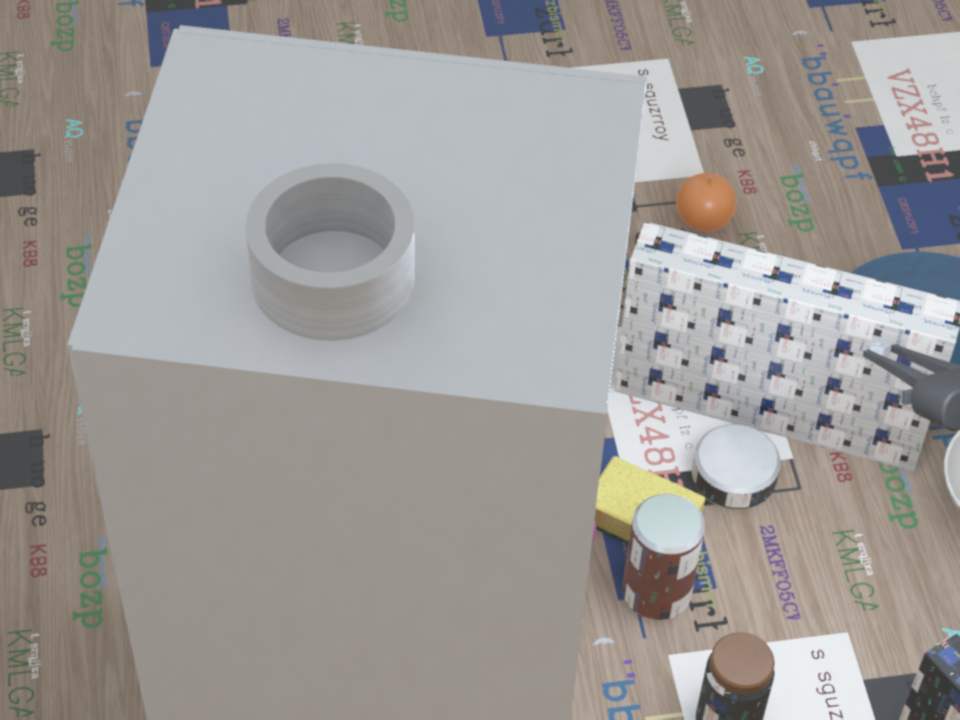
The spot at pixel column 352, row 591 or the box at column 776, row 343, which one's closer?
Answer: The spot at pixel column 352, row 591.
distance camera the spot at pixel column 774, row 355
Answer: 1.97 meters.
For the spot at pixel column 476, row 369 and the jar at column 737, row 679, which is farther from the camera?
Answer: The jar at column 737, row 679.
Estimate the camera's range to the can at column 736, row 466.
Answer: 2.00 meters.
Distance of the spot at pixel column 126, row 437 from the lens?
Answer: 1.25 meters.
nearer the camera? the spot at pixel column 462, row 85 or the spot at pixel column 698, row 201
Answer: The spot at pixel column 462, row 85.
